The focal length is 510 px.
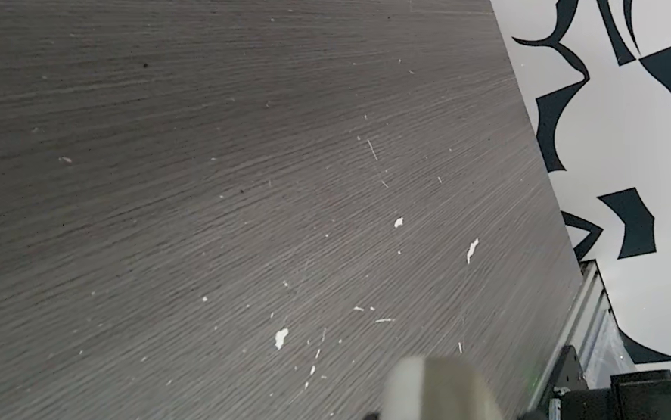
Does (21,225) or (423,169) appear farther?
(423,169)

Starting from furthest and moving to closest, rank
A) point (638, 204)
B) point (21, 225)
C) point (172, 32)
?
point (638, 204) > point (172, 32) > point (21, 225)

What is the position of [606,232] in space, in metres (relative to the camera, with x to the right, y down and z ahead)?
(0.414, 0.034, 0.712)

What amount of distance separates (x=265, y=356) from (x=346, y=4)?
0.263 meters

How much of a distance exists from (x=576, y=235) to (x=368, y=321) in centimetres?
52.6

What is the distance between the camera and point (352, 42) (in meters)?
0.408

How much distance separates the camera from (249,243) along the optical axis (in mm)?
299

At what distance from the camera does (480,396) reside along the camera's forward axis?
0.076 meters

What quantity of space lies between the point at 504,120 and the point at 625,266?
31.0cm

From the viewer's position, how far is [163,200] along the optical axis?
0.884 ft

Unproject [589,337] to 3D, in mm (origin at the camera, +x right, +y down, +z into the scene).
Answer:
(338, 159, 635)

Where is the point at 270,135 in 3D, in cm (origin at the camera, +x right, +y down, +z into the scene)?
(-3.6, -4.4, 32.6)

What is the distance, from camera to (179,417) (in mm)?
255

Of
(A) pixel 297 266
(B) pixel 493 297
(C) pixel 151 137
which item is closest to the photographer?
(C) pixel 151 137

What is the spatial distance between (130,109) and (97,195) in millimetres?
43

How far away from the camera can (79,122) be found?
0.819 feet

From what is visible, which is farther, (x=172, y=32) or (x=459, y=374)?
(x=172, y=32)

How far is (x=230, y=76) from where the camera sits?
0.313m

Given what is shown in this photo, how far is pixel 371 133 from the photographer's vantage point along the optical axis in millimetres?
401

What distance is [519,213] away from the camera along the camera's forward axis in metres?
0.577

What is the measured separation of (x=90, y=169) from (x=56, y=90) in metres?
0.034

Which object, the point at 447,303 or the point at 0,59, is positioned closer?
the point at 0,59

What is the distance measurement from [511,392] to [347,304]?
225mm
